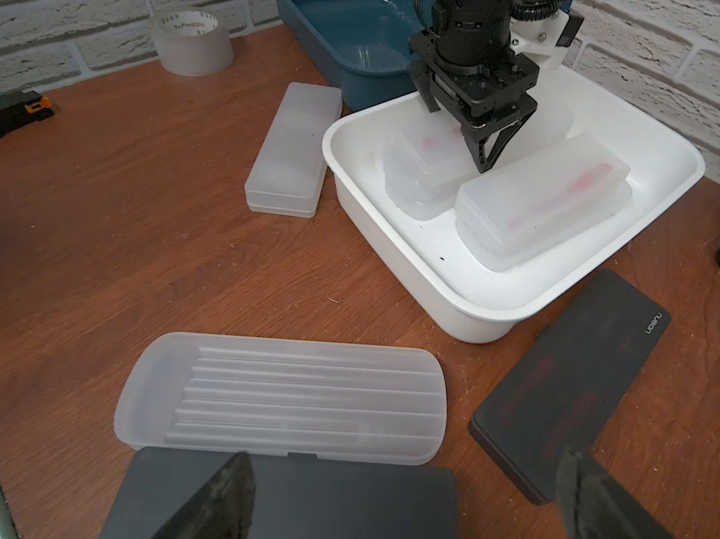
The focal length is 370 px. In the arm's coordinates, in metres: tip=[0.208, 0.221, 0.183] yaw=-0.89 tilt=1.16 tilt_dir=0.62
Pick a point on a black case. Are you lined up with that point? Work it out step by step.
Black case: at (549, 407)
Going straight down, the gripper lands at: (379, 536)
Error right in the picture: about 0.118 m
Error up in the picture: about 0.073 m
Picture right, in the arm's axes = (cos(yaw), sin(yaw)) = (cos(-0.89), sin(-0.89)) = (0.629, -0.777)
Picture up, in the arm's axes = (-sin(yaw), cos(yaw)) = (0.777, 0.629)
Move = error right * picture right + error up * picture up = 0.118 * (0.629, -0.777) + 0.073 * (0.777, 0.629) = (0.131, -0.046) m
New position = tip + move = (0.208, 0.221) + (0.131, -0.046) = (0.339, 0.175) m
Distance to move = sqrt(0.131^2 + (-0.046)^2) = 0.139 m
Lined up (within 0.02 m)? 0.139 >= 0.02, so no
